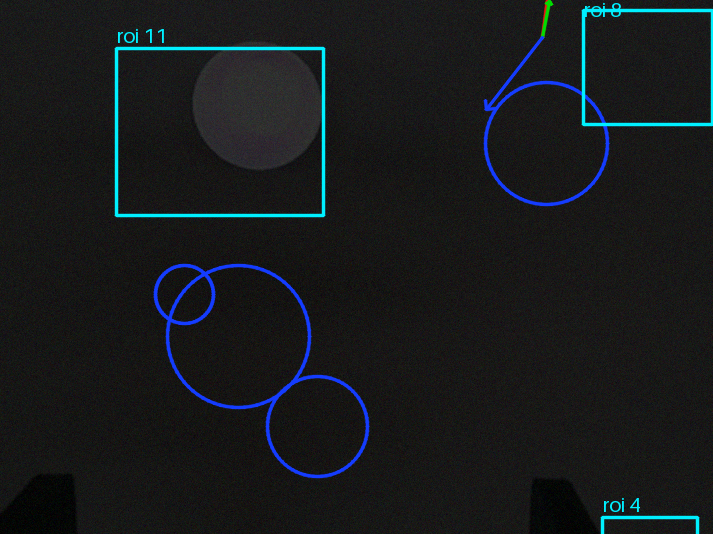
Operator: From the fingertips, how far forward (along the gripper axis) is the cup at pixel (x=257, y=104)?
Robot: 13 inches.
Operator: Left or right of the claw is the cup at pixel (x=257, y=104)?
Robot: Left.
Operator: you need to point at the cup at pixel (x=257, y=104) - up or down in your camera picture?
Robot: Up.
